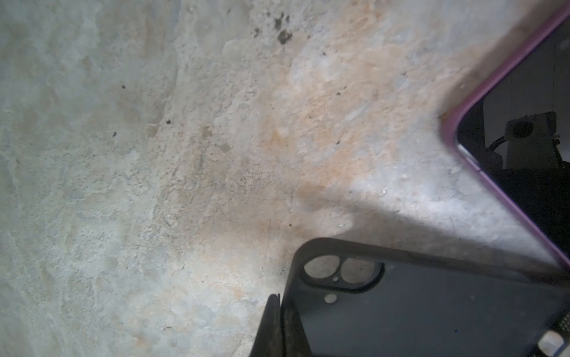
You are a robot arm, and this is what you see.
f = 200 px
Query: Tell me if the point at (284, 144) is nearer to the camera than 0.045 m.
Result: no
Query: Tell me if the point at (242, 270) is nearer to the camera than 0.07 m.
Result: no
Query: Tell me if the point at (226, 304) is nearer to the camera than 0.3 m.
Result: yes
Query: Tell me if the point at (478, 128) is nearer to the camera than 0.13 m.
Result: yes
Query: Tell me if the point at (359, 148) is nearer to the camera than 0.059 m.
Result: no
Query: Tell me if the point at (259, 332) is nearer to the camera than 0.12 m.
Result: yes
